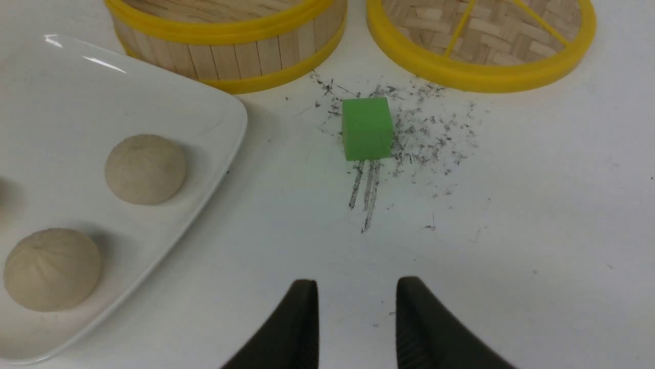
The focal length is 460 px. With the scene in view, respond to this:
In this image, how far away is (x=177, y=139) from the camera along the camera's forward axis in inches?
14.44

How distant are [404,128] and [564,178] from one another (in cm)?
12.8

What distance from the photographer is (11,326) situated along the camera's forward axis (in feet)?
0.923

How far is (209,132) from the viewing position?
36.8cm

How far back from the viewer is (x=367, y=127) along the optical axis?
0.340m

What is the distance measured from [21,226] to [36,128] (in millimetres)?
93

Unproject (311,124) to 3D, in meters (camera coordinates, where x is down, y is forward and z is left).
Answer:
(-0.058, 0.387, 0.021)

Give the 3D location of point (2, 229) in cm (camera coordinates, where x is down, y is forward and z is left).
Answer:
(2.5, 32.1, 23.1)

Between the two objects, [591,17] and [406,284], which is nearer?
[406,284]

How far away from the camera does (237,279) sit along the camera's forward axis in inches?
12.08

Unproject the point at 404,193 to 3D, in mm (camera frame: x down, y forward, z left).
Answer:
(1, 347, -50)

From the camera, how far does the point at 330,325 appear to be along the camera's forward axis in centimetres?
29.0

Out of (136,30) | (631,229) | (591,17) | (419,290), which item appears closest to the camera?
(419,290)

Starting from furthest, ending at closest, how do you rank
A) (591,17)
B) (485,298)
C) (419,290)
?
(591,17) > (485,298) > (419,290)

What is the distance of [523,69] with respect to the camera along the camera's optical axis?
0.399 m

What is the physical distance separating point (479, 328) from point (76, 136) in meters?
0.331

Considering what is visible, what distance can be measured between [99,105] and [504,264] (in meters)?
0.342

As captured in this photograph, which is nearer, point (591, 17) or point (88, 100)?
point (88, 100)

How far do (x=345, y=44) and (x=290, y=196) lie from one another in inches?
7.12

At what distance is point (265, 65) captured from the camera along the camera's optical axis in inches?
15.33

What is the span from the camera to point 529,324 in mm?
291

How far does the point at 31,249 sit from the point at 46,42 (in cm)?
24.1

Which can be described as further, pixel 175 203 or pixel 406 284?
pixel 175 203
